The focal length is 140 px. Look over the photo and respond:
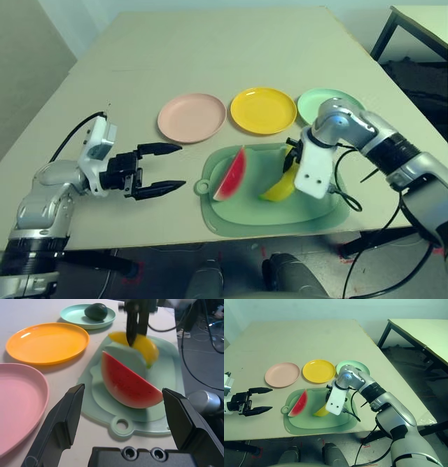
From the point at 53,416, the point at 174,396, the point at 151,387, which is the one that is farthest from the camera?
the point at 151,387

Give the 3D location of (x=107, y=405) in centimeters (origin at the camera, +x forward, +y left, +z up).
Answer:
(25.8, 0.8, -3.9)

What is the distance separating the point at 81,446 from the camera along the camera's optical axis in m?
0.209

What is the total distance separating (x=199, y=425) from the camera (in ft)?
0.255

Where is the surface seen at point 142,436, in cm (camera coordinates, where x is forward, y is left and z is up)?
(22.3, -5.0, -8.5)

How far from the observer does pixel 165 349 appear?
40.4cm

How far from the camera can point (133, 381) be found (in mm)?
224

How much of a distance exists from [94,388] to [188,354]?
200.4 cm

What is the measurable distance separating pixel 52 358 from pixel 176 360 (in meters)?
0.323

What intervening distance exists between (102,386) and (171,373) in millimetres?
168

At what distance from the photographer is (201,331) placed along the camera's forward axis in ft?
7.925

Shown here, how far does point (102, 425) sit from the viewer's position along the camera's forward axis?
23.3 cm

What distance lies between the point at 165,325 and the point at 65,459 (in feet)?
1.777

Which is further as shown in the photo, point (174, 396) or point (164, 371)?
point (164, 371)

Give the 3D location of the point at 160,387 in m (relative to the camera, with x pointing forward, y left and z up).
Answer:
(0.294, -0.103, -0.008)

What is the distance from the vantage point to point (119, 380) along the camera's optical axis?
0.241 metres

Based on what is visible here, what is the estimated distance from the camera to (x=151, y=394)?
8.17 inches

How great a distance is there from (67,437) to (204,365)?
205.8 centimetres

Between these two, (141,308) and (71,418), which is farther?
(141,308)

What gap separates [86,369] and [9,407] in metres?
0.165

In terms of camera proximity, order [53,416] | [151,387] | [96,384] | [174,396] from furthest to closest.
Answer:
[96,384] > [151,387] > [174,396] > [53,416]

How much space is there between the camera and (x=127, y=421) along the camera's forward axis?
9.17 inches

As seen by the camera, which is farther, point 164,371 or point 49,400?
point 164,371
